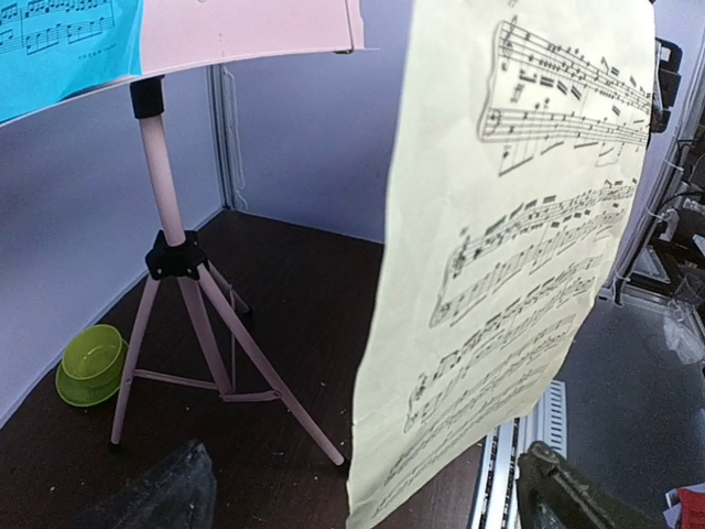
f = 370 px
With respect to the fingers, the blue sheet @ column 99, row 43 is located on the left.
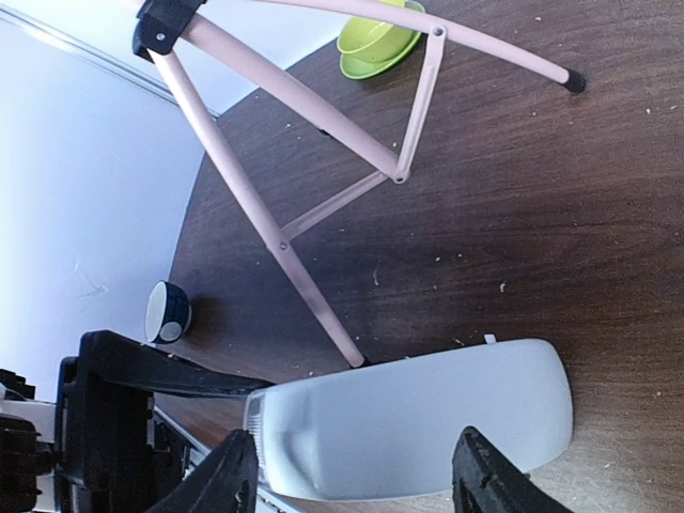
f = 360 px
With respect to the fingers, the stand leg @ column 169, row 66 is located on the left.
